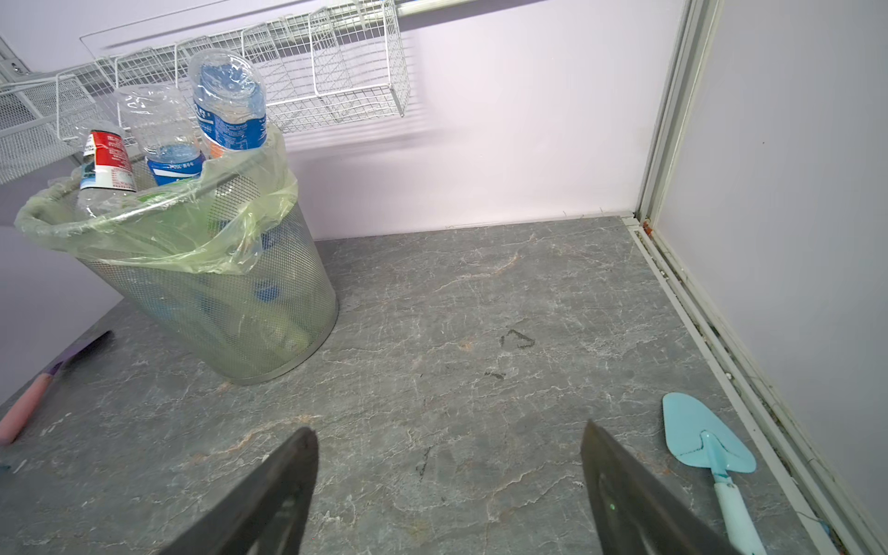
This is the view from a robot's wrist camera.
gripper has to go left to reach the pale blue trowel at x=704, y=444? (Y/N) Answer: N.
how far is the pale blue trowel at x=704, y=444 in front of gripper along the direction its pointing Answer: About 13.5 centimetres.
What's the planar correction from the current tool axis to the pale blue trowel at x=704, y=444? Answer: 25.3 centimetres to the right, then 19.6 centimetres down.
